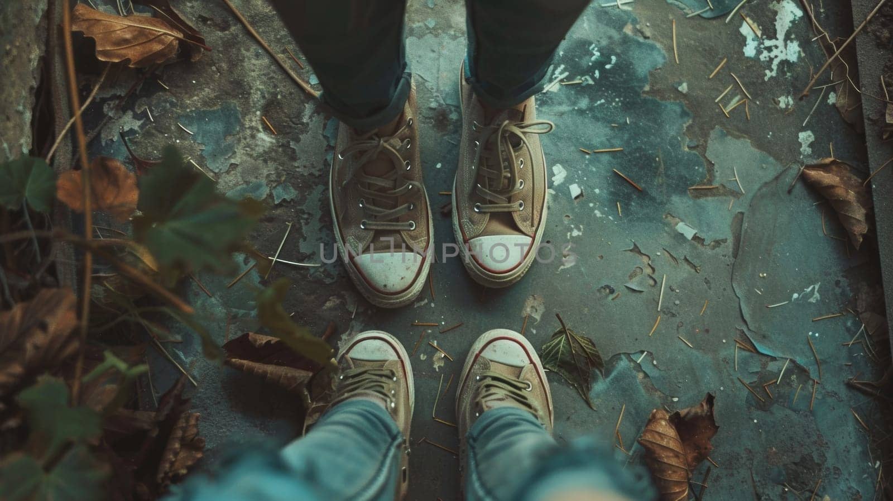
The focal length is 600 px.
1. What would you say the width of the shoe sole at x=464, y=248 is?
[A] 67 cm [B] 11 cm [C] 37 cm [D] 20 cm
B
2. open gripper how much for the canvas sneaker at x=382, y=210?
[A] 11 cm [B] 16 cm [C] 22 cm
A
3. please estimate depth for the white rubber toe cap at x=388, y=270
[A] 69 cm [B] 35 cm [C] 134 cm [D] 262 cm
A
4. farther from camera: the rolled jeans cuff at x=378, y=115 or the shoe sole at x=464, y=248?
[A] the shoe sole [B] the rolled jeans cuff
A
